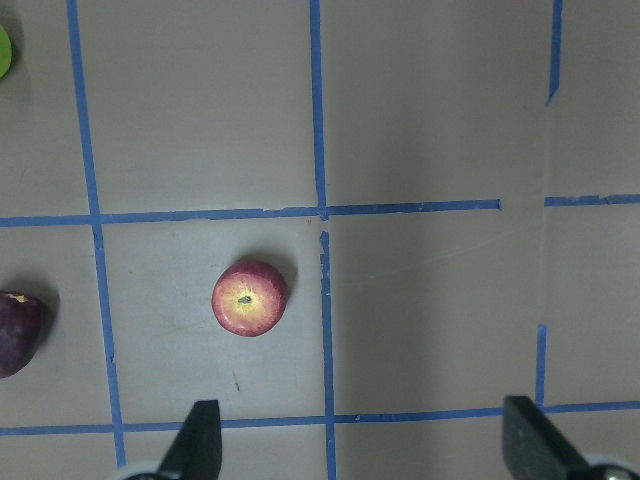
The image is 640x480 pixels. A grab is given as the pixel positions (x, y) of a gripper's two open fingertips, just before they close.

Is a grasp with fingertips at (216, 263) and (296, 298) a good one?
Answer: Yes

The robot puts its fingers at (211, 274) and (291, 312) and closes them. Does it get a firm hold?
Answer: Yes

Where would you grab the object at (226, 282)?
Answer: [[209, 276], [290, 315]]

